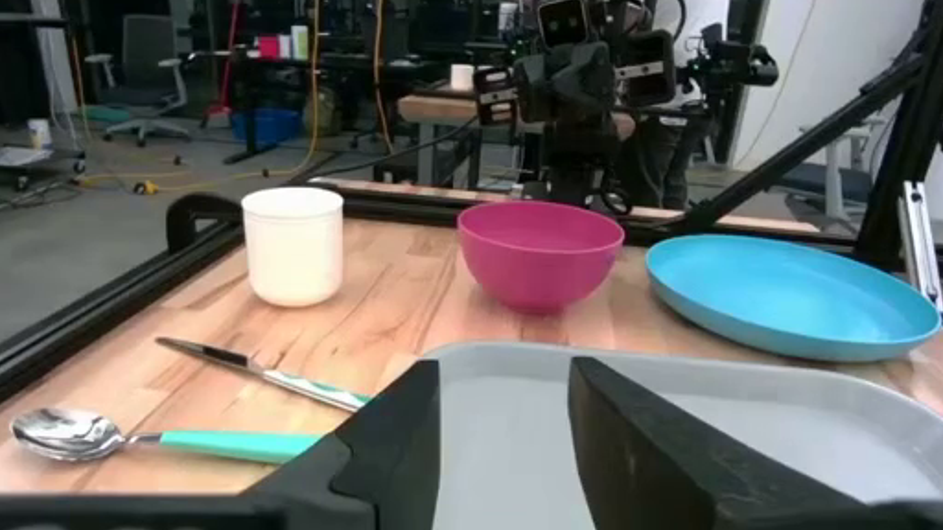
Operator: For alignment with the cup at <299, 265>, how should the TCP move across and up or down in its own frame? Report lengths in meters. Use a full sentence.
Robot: The sideways and vertical offset from the gripper's axis to the cup at <299, 265> is 0.145 meters left and 0.104 meters down.
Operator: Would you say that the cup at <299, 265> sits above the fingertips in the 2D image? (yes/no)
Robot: Yes.
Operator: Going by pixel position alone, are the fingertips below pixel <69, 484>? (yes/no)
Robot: No.
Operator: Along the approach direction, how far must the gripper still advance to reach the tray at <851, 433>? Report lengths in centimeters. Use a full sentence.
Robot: In the gripper's forward direction, the gap from the tips to the tray at <851, 433> measures 23.9 centimeters.
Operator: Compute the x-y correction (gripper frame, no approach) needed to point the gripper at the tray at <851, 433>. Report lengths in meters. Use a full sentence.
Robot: To center the tray at <851, 433> on the tool axis, the gripper moves 0.251 meters right and 0.173 meters down.
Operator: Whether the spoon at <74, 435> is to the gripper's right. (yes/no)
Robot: no
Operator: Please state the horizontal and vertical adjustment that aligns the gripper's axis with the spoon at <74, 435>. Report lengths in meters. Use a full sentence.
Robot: To center the spoon at <74, 435> on the tool axis, the gripper moves 0.224 meters left and 0.137 meters down.
